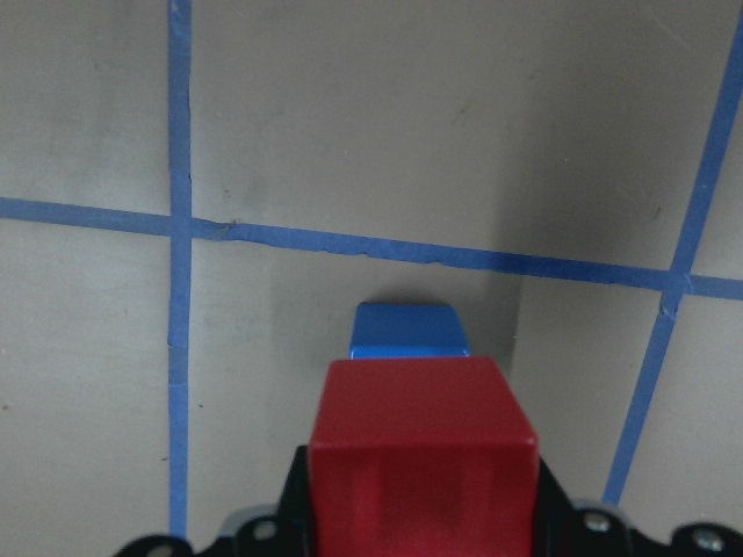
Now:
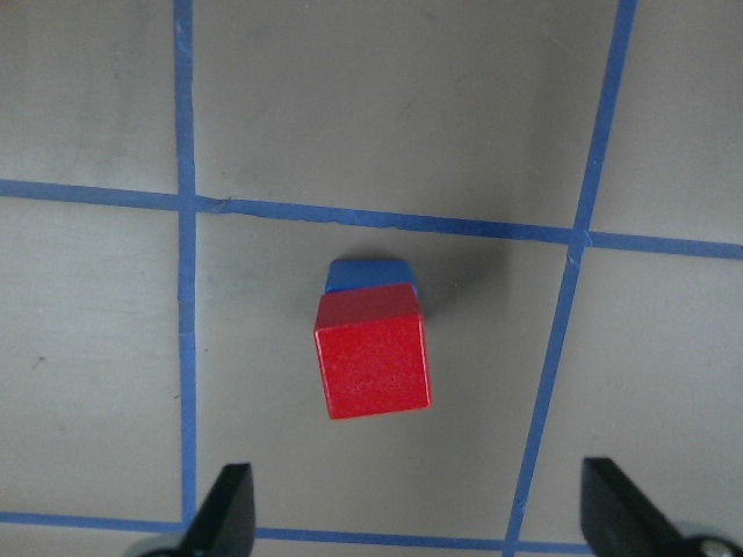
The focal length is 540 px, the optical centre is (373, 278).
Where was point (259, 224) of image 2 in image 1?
[270, 255]
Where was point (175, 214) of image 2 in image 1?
[167, 240]
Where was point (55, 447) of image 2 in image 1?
[22, 510]
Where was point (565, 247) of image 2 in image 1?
[659, 294]
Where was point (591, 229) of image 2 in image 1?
[693, 272]
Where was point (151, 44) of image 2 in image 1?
[139, 27]
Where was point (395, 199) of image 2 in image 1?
[442, 227]
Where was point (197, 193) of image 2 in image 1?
[194, 214]
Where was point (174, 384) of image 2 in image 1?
[163, 444]
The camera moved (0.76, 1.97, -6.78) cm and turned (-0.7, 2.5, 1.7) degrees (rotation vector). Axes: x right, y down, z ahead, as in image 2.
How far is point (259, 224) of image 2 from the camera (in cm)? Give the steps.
Same point in image 1: (270, 255)
Lens distortion: small
Without the rotation = (270, 255) rotated by (0.7, -2.5, -1.7) degrees = (245, 252)
Disparity in y = 252 - 224 = 28 px
Pixels from centre = 252 - 278 = -26 px
Depth = (focal length * move down - pixels from centre * move ahead) / disparity = (540 * 1.97 - (-26) * (-6.78)) / 28 = (1063.8 - 176.28) / 28 = 887.52 / 28 = 31.7 cm
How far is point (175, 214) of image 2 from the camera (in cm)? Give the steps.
Same point in image 1: (167, 240)
Lens distortion: small
Without the rotation = (167, 240) rotated by (0.7, -2.5, -1.7) degrees = (138, 239)
Disparity in x = 138 - 175 = -37 px
Pixels from centre = 138 - 373 = -235 px
Depth = (focal length * move right - pixels from centre * move ahead) / disparity = (540 * 0.76 - (-235) * (-6.78)) / (-37) = (410.4 - 1593.3) / (-37) = -1182.9 / (-37) = 32.0 cm
